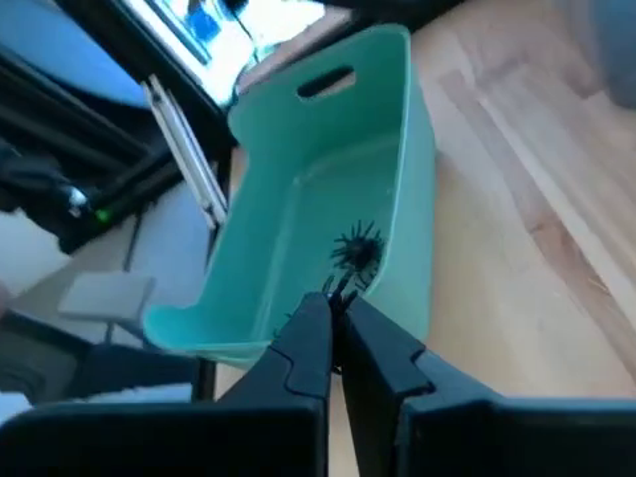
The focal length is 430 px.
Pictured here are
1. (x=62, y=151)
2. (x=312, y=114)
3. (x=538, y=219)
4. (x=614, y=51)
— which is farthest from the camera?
(x=62, y=151)

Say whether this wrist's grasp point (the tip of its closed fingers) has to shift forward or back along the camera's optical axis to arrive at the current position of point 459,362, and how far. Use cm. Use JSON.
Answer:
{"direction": "forward", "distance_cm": 9.9}

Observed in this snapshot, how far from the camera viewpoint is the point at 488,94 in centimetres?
29.8

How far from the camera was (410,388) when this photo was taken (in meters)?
0.062

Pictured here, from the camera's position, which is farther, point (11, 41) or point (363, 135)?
point (11, 41)

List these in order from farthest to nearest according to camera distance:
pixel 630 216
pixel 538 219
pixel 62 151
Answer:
pixel 62 151 > pixel 538 219 > pixel 630 216

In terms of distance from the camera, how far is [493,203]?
248 mm

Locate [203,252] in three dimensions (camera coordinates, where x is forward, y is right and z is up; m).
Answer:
(0.429, -0.115, -0.014)

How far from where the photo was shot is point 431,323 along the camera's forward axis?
0.227 meters

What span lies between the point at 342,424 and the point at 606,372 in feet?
0.397

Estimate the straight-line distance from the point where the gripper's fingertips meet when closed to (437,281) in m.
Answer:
0.143

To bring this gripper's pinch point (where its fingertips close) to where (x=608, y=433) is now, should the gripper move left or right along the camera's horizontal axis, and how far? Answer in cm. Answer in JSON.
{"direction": "right", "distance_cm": 1.8}

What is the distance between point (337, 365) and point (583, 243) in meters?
0.169

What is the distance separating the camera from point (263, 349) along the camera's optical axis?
18.6 centimetres

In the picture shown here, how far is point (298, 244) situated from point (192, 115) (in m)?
0.207

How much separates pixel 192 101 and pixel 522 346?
360mm

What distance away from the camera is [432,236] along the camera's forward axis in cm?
25.1

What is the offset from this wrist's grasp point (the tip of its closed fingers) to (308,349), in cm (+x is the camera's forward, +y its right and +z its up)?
(-3.5, -0.8, 0.0)

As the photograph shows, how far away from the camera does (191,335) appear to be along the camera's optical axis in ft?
0.815

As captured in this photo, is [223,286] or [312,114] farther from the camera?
[312,114]

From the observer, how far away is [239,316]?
28.0cm

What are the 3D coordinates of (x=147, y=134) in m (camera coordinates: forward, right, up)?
(2.698, -1.085, 0.661)

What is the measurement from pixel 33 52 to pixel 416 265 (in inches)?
110.91

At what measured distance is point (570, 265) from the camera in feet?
0.675

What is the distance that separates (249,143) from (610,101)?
226mm

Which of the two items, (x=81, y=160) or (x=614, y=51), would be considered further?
(x=81, y=160)

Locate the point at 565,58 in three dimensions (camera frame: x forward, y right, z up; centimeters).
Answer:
(27.8, 15.6, 11.4)
